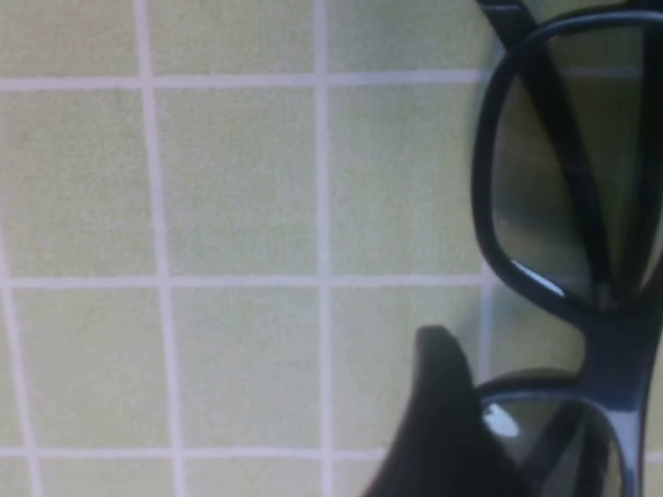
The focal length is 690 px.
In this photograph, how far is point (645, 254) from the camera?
177 mm

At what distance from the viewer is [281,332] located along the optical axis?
18.8cm

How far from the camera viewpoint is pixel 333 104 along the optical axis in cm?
17.3

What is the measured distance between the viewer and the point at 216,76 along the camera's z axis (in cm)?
17.1

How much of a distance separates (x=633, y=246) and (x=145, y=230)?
12.5 cm

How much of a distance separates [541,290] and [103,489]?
0.444ft

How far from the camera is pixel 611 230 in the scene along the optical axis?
0.179 m

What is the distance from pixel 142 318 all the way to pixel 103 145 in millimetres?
47

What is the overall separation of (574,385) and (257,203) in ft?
0.317

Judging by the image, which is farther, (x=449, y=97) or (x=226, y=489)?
(x=226, y=489)

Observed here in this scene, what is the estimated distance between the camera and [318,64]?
0.170 meters

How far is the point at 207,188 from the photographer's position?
178mm

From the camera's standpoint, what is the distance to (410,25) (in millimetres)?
168

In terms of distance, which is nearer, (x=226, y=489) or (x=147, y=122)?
(x=147, y=122)

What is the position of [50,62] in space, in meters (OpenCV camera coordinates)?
(-0.068, -0.045, 0.170)

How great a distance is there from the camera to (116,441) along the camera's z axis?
0.197 metres

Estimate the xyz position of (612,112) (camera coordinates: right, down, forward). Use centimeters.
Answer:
(6.9, -3.3, 17.1)

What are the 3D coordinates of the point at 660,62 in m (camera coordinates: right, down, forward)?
(0.077, -0.044, 0.164)

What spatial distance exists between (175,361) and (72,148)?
0.063 meters

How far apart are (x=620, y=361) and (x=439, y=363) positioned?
0.100 meters
